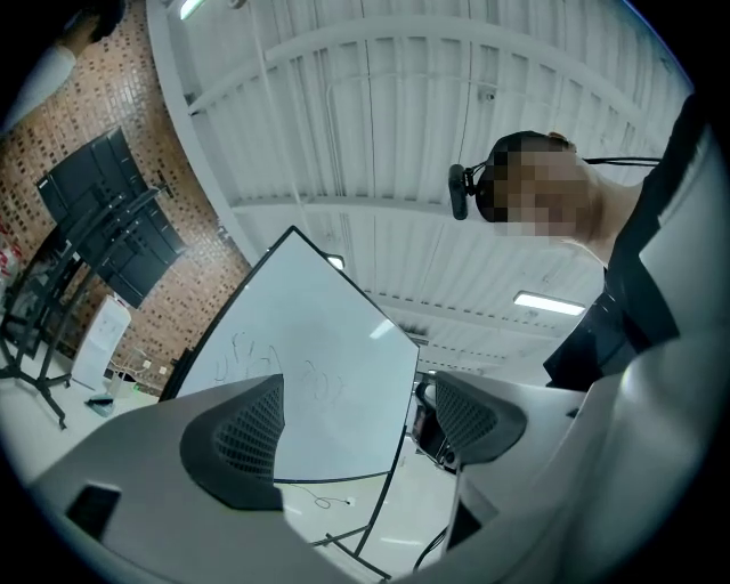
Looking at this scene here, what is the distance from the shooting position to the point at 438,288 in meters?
2.408

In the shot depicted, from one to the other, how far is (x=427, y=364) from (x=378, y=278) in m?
4.262

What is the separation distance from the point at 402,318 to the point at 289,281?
9.922 feet

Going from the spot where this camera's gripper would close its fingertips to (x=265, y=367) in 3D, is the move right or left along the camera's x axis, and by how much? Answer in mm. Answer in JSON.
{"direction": "left", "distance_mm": 317}

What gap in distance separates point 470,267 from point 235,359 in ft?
7.686

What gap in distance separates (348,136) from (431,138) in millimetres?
701

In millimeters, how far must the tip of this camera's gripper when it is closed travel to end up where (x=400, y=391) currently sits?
1057

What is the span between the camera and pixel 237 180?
5.906ft

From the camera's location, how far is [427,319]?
3148mm

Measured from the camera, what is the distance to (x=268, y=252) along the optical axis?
1.843 ft

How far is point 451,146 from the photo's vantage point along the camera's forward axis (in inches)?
41.62

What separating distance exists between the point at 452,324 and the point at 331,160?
3189mm

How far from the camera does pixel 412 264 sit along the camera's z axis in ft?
7.205

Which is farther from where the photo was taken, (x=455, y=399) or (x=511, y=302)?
(x=511, y=302)

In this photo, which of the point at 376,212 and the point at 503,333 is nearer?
the point at 376,212

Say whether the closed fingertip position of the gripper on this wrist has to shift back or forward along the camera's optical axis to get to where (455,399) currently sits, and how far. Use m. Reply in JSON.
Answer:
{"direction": "back", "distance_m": 0.043}

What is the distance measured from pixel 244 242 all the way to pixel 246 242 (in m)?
0.043

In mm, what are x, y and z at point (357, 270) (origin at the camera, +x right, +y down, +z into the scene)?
(-91, -305, 2660)

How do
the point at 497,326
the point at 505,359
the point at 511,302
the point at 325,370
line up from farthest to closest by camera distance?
the point at 505,359 > the point at 497,326 > the point at 511,302 > the point at 325,370

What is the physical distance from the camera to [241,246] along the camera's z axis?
7.669 feet

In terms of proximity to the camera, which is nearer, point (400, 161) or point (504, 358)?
point (400, 161)

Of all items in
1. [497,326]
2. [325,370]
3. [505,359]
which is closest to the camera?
[325,370]

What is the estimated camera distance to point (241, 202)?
204.7 centimetres

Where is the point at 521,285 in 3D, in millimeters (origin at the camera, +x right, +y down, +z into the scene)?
(2141, -64, 1845)

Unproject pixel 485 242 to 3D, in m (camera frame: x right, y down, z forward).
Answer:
(1.322, -0.523, 1.606)

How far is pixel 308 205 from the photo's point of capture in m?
1.705

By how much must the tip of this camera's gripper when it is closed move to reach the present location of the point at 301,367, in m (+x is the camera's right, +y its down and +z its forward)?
(-0.227, 0.222, 0.452)
